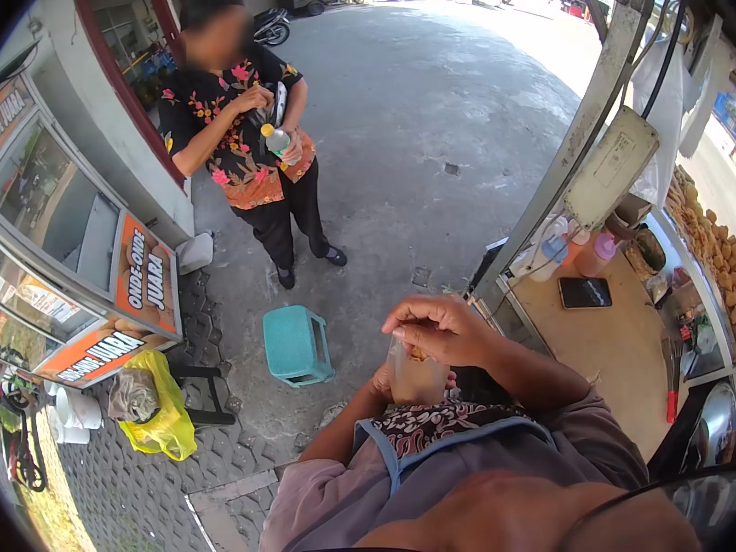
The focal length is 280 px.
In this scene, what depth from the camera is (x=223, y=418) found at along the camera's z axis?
131.0 cm

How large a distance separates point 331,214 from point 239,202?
3.278 ft

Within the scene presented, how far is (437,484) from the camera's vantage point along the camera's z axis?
0.183m

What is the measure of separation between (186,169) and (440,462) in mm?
852

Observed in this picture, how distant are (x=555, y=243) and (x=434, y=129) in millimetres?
2277

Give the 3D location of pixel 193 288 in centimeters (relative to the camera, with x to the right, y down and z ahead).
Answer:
(-121.3, 9.6, 170.1)

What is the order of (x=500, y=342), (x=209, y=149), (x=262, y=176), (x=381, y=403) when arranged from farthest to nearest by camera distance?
1. (x=262, y=176)
2. (x=209, y=149)
3. (x=381, y=403)
4. (x=500, y=342)

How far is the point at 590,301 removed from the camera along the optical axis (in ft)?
3.491

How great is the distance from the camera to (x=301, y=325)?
1.171 meters

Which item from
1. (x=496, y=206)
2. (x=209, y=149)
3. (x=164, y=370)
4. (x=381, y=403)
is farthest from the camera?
(x=496, y=206)

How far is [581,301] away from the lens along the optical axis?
3.661 feet

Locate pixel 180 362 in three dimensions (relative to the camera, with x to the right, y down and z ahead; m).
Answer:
(-1.251, 0.582, 1.518)

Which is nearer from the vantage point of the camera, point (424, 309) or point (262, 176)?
point (424, 309)

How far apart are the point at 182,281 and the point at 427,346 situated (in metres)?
2.009

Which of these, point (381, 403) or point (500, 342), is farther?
point (381, 403)

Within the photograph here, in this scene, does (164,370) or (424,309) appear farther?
(164,370)

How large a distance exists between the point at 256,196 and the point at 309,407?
101.8 centimetres

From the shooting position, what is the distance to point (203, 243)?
1743mm

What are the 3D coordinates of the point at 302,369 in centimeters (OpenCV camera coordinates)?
(-28.5, 40.2, 115.5)

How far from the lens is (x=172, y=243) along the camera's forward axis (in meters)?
1.562

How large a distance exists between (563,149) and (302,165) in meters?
0.854

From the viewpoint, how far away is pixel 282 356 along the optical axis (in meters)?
1.143

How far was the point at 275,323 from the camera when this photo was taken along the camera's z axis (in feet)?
3.821
